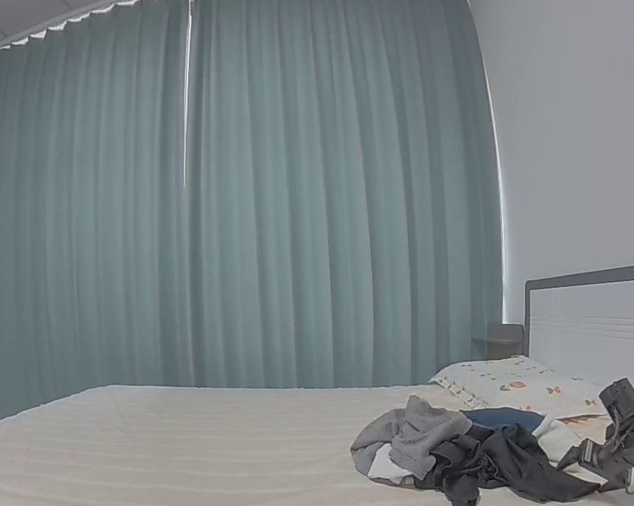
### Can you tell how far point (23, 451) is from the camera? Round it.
Somewhere near 0.7 meters.

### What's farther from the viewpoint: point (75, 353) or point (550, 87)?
Point (75, 353) is further.

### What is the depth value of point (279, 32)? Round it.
2.2 meters, roughly.

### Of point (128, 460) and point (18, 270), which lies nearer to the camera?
Point (128, 460) is the nearer one.

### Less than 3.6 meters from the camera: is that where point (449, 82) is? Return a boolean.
True

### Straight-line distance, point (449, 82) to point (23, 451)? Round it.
Estimated: 2.5 meters.

